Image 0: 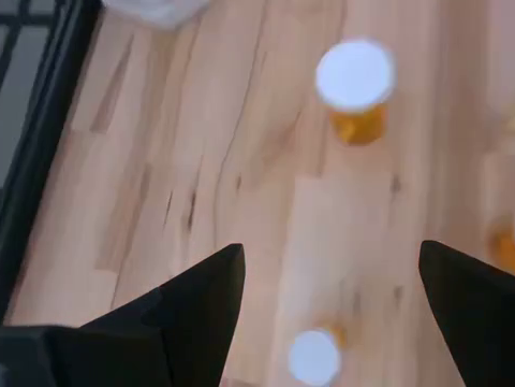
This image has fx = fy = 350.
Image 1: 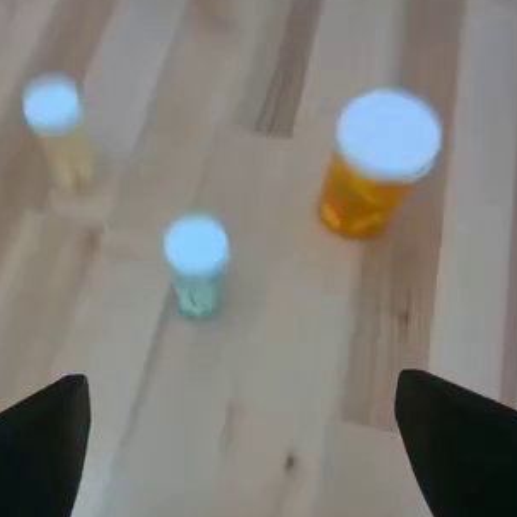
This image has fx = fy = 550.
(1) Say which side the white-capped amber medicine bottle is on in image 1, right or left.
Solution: right
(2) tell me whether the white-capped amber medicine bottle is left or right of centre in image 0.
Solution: right
